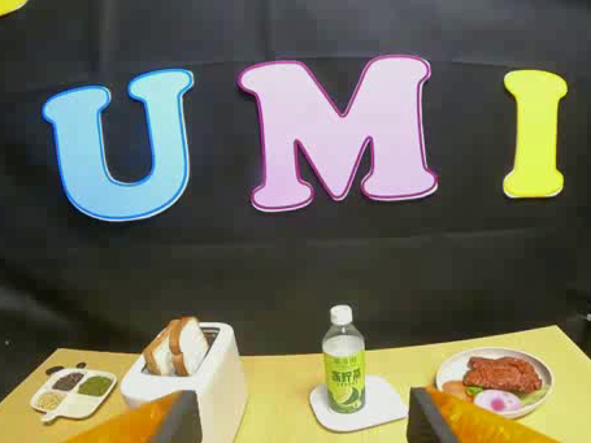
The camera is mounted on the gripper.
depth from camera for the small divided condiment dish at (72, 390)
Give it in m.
Approximately 0.721 meters.
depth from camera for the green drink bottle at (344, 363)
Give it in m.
Approximately 0.572 meters.
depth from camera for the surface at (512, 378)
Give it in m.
Approximately 0.576 meters.
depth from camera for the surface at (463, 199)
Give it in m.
Approximately 0.817 meters.
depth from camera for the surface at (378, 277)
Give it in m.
Approximately 0.859 meters.
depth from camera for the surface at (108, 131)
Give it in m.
Approximately 0.786 meters.
